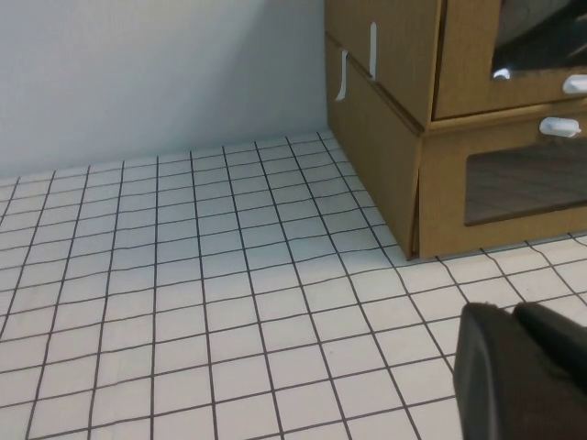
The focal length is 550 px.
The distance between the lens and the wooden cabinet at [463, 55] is 419 mm.
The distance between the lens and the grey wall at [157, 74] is 728 mm.
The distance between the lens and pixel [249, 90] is 763 mm.
